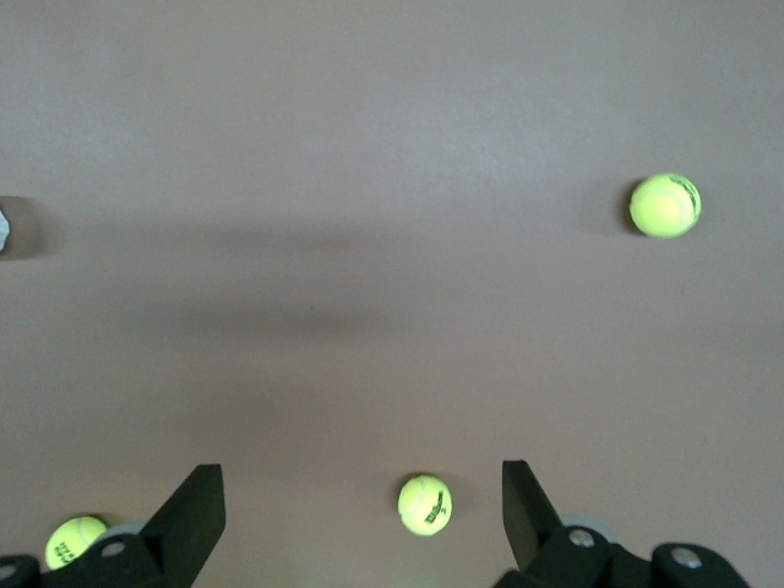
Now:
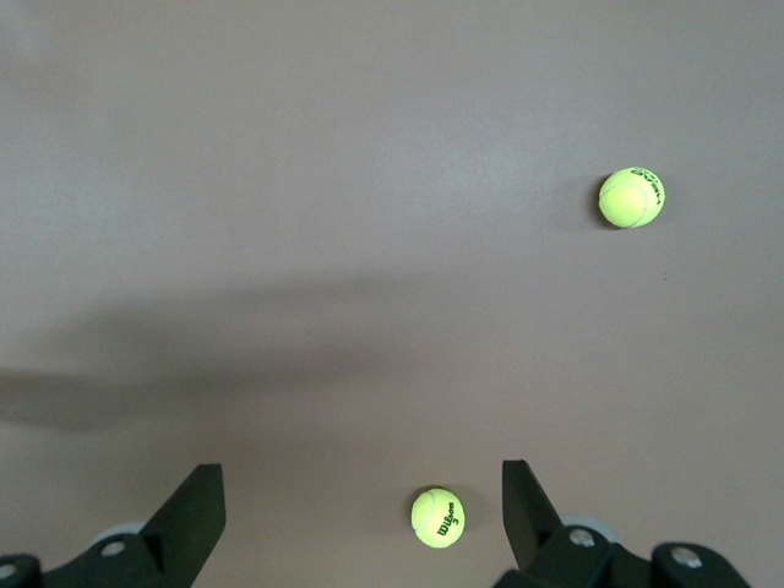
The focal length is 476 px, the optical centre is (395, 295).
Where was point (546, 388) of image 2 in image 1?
[549, 388]
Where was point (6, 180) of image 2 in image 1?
out of view
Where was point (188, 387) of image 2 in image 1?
[179, 351]
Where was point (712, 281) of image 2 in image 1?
[729, 298]
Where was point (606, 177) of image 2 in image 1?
[641, 180]
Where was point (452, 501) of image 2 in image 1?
[442, 490]
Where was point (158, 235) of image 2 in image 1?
[160, 188]
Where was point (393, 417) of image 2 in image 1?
[391, 401]
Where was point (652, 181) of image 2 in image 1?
[690, 192]
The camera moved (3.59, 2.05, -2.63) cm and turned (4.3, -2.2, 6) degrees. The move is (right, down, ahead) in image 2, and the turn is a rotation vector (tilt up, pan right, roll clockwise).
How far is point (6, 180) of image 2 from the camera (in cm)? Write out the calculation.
Same point in image 1: out of view, so can't triangulate
Estimated depth ≈ 58.4 cm
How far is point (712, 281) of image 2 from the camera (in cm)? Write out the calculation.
Same point in image 1: (729, 298)
Lens distortion: small
Without the rotation = (729, 298) rotated by (-4.3, 2.2, -6) degrees = (758, 297)
Shift in x = 758 - 712 = 46 px
Pixels from centre = 758 - 395 = 363 px
Depth = (focal length * move right - pixels from centre * move ahead) / shift = (476 * 3.59 - 363 * (-2.63)) / 46 = (1708.84 - (-954.69)) / 46 = 2663.53 / 46 = 57.9 cm
